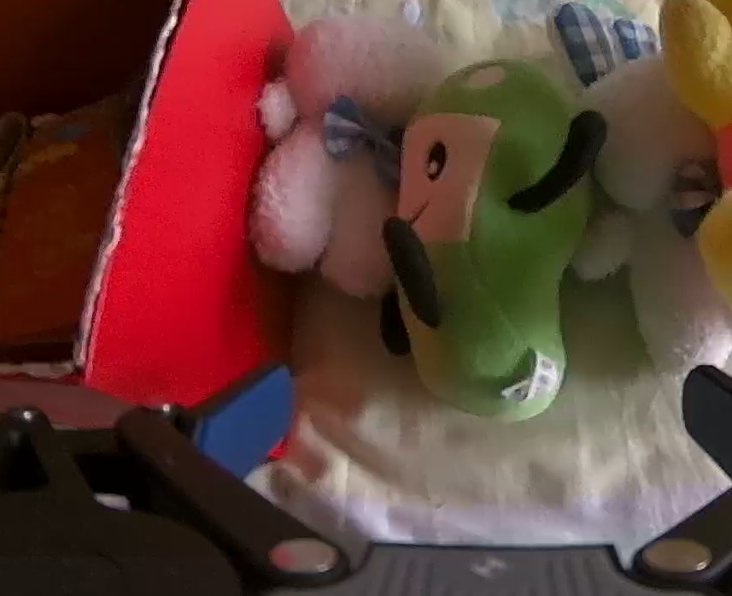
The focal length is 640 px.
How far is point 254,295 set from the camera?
241mm

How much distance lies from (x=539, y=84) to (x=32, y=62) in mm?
262

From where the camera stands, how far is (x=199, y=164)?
0.200 m

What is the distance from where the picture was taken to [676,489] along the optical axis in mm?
207

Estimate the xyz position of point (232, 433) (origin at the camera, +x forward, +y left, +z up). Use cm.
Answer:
(11.4, 2.5, -2.5)

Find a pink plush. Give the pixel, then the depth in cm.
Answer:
(311, 194), 23.2 cm

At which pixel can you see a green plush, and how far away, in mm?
(498, 229), 194 mm

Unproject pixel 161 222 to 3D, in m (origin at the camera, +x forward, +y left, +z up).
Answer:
(0.180, 0.061, 0.020)

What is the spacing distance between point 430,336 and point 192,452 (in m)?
0.128

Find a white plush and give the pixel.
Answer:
[653,245]

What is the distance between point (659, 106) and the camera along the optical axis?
19.0 centimetres

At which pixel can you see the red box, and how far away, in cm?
[149,194], 17.3 cm

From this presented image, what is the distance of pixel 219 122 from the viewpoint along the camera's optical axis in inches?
8.40

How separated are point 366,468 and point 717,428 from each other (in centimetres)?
15.6

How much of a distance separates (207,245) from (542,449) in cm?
14.0

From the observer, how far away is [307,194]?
23.1 centimetres

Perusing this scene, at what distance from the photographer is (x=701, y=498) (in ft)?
0.664

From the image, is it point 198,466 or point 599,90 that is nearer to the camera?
point 198,466

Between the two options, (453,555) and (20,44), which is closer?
(453,555)

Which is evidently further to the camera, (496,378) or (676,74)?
(496,378)

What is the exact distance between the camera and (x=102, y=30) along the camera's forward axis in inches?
10.67
